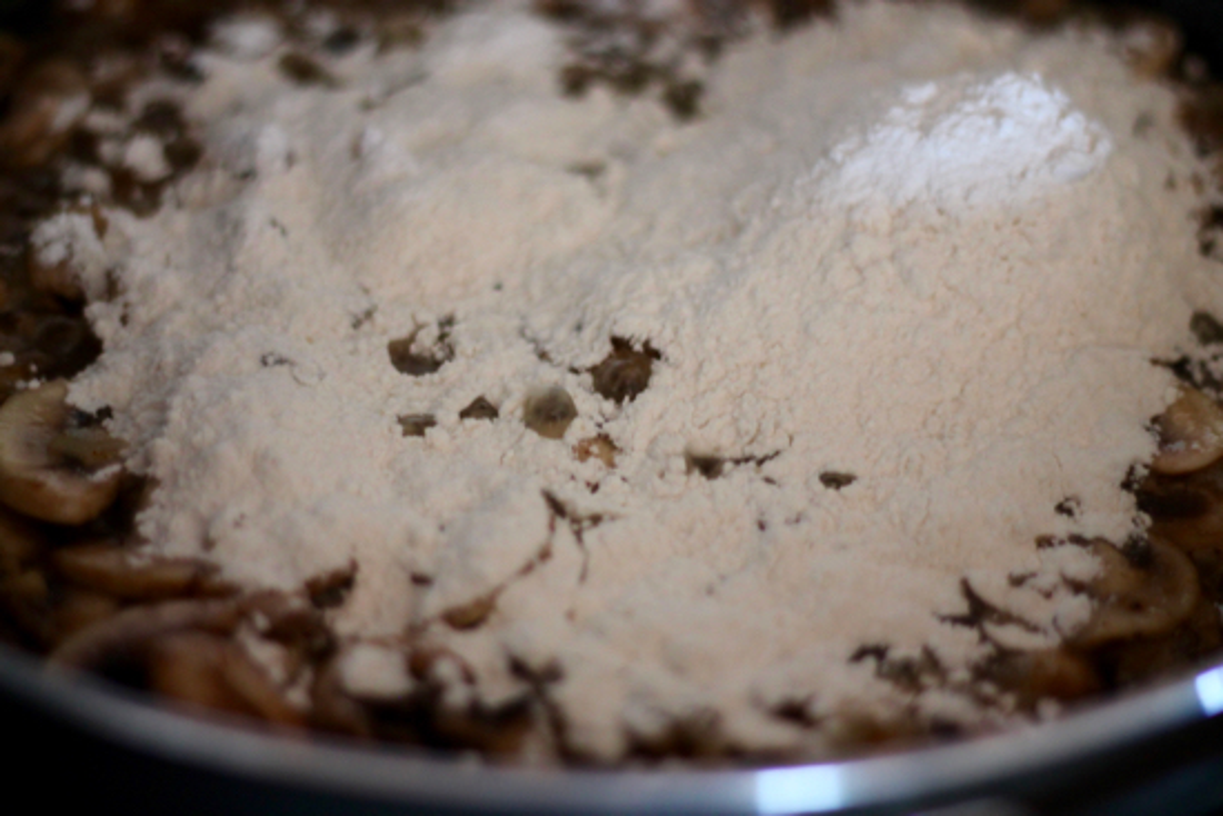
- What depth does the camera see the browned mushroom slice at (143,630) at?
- Close to 9.1 inches.
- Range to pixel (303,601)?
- Around 9.7 inches.
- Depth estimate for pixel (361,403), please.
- Estimated at 11.0 inches.
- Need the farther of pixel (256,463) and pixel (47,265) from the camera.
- Looks like pixel (47,265).
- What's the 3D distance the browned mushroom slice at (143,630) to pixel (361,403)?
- Roughly 2.7 inches.
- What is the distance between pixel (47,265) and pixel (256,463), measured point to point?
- Around 3.5 inches, point to point.
